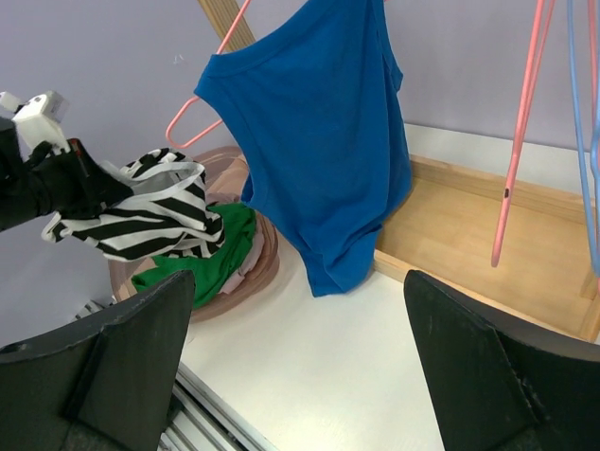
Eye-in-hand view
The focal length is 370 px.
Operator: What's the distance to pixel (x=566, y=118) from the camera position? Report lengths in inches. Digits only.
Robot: 25
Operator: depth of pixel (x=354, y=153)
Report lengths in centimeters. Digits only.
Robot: 58
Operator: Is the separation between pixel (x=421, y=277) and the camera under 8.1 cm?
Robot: No.
